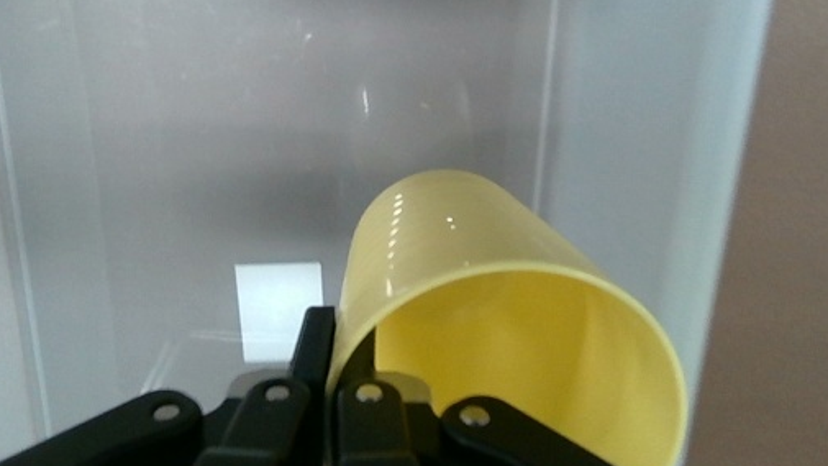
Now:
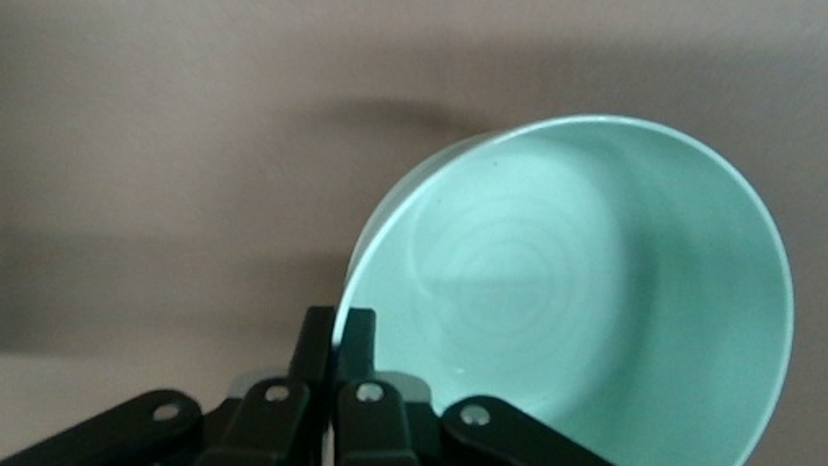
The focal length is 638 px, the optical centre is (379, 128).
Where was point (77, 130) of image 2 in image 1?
out of view
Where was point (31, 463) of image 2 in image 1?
on the gripper
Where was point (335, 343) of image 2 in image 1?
on the gripper
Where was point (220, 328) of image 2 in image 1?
out of view
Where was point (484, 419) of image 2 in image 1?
on the gripper
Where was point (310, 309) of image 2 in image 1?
on the gripper
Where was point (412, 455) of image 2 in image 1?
on the gripper
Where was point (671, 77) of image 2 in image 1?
out of view
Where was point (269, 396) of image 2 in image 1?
on the gripper
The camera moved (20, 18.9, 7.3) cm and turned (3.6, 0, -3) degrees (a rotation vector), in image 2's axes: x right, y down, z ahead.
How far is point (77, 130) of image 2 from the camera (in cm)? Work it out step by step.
Same point in image 1: out of view, so can't triangulate
Estimated depth: about 21.1 cm
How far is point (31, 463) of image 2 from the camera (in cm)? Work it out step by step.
Same point in image 1: it moves with the camera, so can't triangulate
Estimated depth: about 9.6 cm
